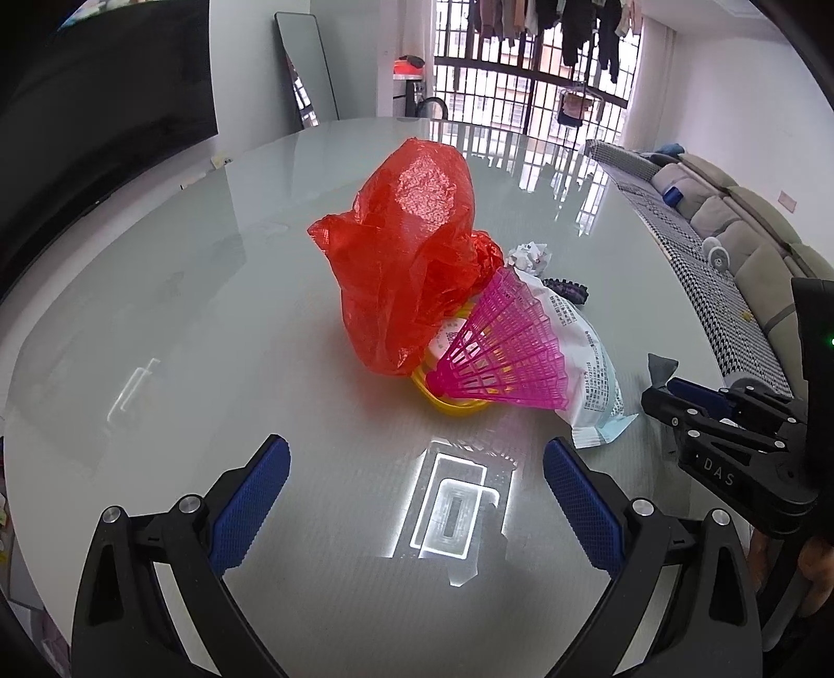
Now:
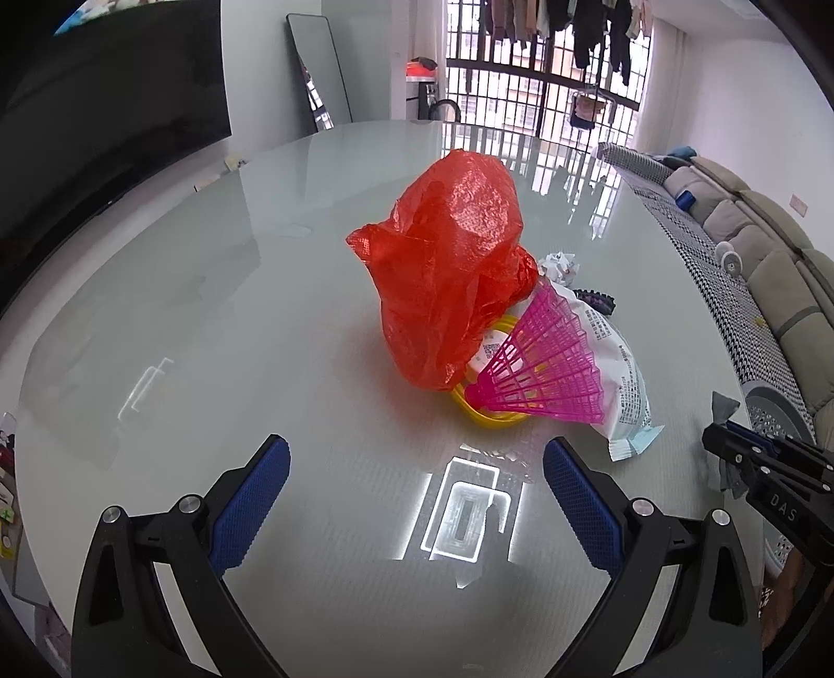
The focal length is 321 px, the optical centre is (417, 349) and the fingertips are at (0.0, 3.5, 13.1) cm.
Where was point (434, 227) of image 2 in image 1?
[384, 214]
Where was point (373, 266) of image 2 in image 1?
[332, 255]
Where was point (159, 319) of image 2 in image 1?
[145, 320]
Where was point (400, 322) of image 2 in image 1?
[358, 309]
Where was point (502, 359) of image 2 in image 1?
[461, 345]
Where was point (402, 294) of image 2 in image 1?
[358, 281]
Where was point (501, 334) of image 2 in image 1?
[462, 320]
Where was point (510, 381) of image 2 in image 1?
[468, 367]
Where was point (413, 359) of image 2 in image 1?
[370, 344]
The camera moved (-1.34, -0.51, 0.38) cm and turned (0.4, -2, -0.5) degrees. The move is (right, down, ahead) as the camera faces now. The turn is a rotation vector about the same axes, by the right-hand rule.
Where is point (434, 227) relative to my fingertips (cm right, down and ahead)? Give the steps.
Same point in image 1: (384, 214)
Lens distortion: small
With the camera's turn undone = (384, 214) rotated by (-0.4, 2, 0.5) degrees = (397, 217)
Parallax in x = 397 - 434 = -37 px
Pixels from centre = 397 - 417 = -20 px
Depth = (focal length * move right - pixels from centre * move ahead) / parallax = (321 * (-1.34) - (-20) * 0.38) / (-37) = (-430.14 - (-7.6)) / (-37) = -422.54 / (-37) = 11.4 cm
Right of the camera: about 0.6 cm
Down from the camera: about -4.6 cm
From the fingertips = (right, down, depth) - fingertips = (0.6, -4.6, 11.4) - (0.0, 3.5, 13.1) = (0.6, -8.1, -1.7) cm
Between the fingers? no
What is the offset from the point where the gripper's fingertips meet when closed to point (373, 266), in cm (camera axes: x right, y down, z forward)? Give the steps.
Same point in image 1: (332, 255)
Lens distortion: too large to triangulate
Estimated depth: about 14.8 cm
Right of the camera = (x - centre x) * depth / focal length = (373 - 417) * 14.8 / 321 = -2.0 cm
Down from the camera = (y - centre y) * depth / focal length = (266 - 349) * 14.8 / 321 = -3.8 cm
From the fingertips = (right, down, depth) - fingertips = (-2.0, -3.8, 14.8) - (0.0, 3.5, 13.1) = (-2.0, -7.3, 1.7) cm
Between the fingers? no
